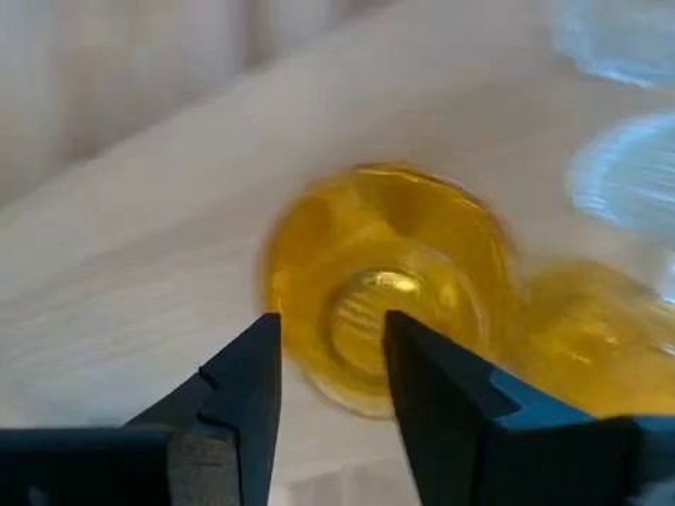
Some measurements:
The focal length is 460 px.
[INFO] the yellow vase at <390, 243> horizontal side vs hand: Right.
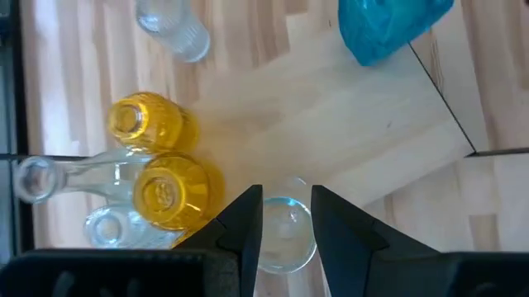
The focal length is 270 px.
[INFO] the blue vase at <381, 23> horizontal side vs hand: Right.
